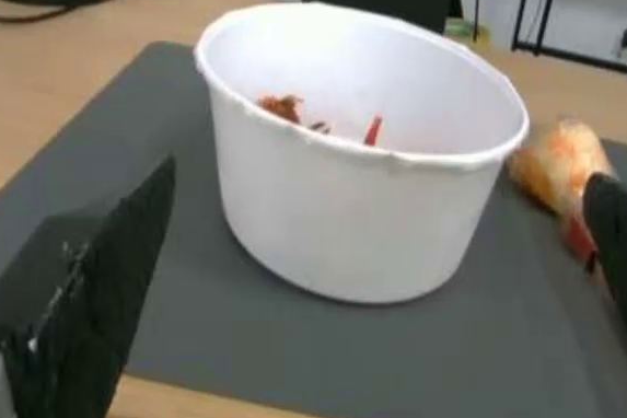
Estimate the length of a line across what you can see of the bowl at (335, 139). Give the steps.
Actual size ≈ 21.7 cm
Endpoints: (271, 269), (396, 20)
Size in pixels = √((396 - 271)² + (269 - 20)²) = 279 px
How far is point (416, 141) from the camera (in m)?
0.450
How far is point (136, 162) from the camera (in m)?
0.430
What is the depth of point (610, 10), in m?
2.866
